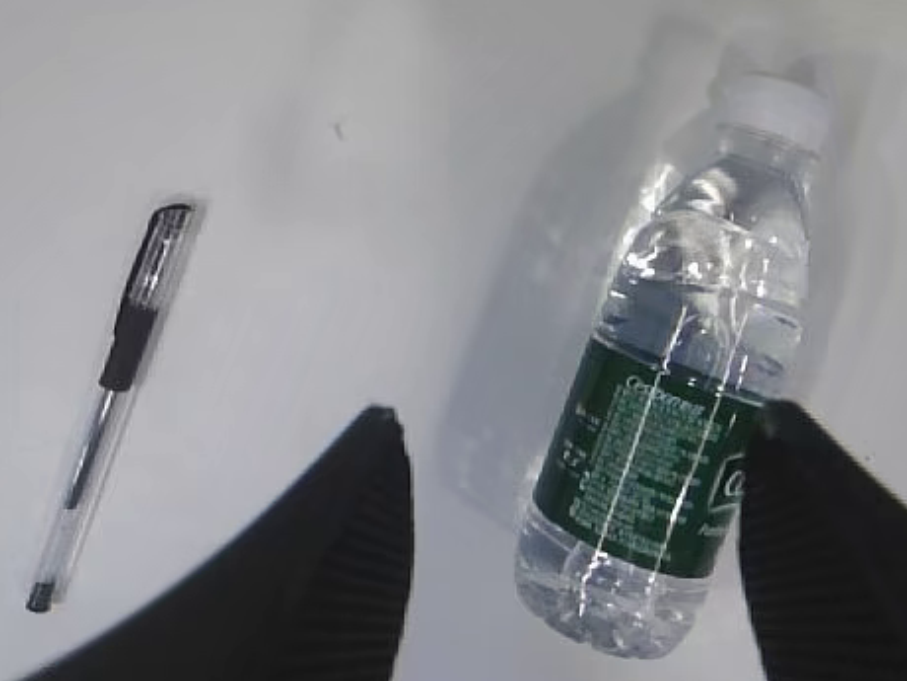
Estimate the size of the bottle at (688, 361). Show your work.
Real size ~ 17.5 cm
Edges: (586, 641), (791, 84)
Size in the image = sqrt((791 - 586)**2 + (641 - 84)**2) = 594 px
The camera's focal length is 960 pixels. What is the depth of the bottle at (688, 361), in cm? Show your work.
Distance from the camera = focal length * real size / size in the image = 960 * 17.5 / 594 = 28.3 cm
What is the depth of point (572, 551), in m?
0.280
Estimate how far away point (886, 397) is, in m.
0.328
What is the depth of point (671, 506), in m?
0.275
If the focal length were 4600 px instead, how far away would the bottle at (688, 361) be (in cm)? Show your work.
Distance from the camera = focal length * real size / size in the image = 4600 * 17.5 / 594 = 135.5 cm
